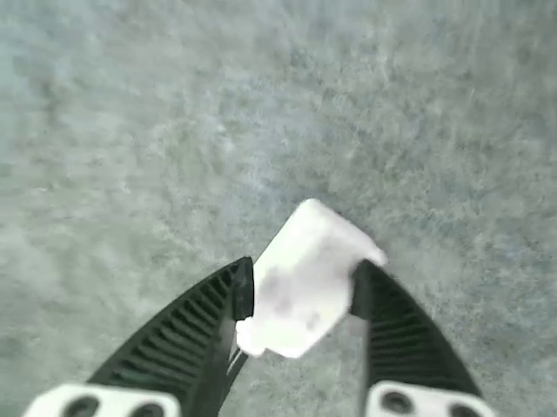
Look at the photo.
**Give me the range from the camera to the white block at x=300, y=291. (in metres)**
0.139

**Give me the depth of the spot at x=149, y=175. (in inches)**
5.7

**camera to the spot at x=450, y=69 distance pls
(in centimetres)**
13.1

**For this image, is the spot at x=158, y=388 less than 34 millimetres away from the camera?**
nope

